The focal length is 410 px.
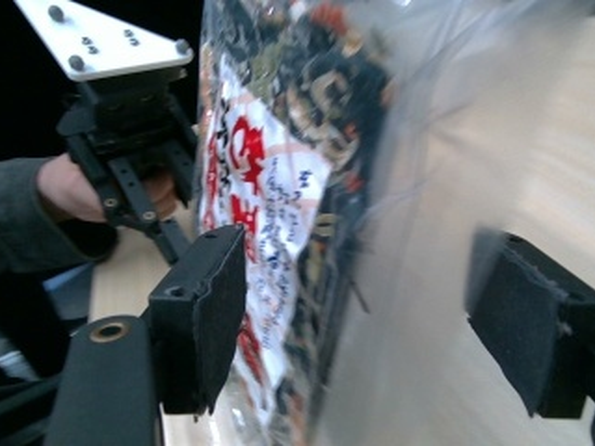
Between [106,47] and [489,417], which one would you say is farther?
[106,47]

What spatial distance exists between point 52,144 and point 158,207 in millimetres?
397

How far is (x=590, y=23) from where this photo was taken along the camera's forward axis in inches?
16.62

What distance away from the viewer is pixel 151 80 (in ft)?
0.785

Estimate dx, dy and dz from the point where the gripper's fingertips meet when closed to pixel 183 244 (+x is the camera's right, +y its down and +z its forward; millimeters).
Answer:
(-78, 5, 116)

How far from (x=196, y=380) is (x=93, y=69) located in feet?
0.637

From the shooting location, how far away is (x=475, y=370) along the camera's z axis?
0.640ft

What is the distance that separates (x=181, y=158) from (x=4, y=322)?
411 mm

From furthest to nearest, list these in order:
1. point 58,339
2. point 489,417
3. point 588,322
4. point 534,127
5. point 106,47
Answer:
point 58,339 > point 534,127 > point 106,47 > point 489,417 > point 588,322

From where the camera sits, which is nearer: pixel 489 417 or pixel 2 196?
pixel 489 417

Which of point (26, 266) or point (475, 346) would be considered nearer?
point (475, 346)

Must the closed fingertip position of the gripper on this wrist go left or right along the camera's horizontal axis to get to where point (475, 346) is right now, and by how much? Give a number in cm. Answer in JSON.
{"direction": "right", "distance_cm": 7.7}

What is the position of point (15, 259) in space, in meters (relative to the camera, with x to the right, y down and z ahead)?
(-0.229, 0.030, 0.338)

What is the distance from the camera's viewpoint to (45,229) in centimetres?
32.4

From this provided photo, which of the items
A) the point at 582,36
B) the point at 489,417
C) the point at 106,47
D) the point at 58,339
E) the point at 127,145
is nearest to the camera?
the point at 489,417

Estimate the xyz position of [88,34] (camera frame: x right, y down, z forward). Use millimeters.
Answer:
(-110, -99, 217)

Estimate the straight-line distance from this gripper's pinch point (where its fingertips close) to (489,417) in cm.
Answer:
12.8

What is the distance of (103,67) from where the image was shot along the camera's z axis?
0.694ft

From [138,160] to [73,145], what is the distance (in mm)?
36

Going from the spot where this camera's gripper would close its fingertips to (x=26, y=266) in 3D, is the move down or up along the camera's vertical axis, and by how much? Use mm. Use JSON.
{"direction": "down", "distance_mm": 30}

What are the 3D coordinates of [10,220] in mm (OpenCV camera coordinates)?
(-220, -2, 319)

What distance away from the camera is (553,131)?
0.304 metres

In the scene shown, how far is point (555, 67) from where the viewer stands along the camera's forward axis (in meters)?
0.374

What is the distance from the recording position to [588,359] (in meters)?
0.066

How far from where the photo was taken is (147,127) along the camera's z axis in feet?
0.861

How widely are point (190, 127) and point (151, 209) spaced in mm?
68

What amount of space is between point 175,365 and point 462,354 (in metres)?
0.175
